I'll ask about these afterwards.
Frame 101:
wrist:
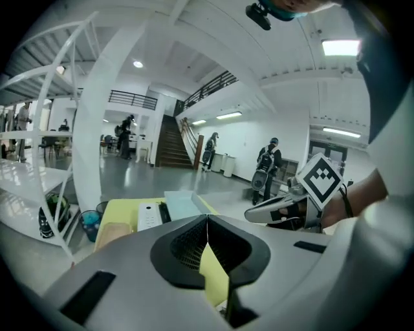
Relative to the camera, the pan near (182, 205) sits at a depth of 44 cm.
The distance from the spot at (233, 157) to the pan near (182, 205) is 302 cm.
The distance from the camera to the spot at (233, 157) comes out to 323 cm.
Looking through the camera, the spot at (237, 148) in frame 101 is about 340 cm away.
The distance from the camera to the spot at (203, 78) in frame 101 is 510 cm.
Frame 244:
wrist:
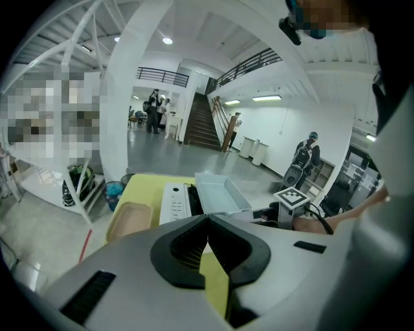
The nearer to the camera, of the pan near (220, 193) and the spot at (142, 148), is the pan near (220, 193).
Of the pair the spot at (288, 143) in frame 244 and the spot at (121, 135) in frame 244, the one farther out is the spot at (288, 143) in frame 244.
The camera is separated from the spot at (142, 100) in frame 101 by 467 cm.
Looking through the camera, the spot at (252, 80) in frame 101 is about 145 cm away.
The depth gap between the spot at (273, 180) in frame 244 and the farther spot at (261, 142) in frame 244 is 67 cm.
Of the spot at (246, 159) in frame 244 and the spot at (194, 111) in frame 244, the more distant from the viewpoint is the spot at (246, 159) in frame 244.
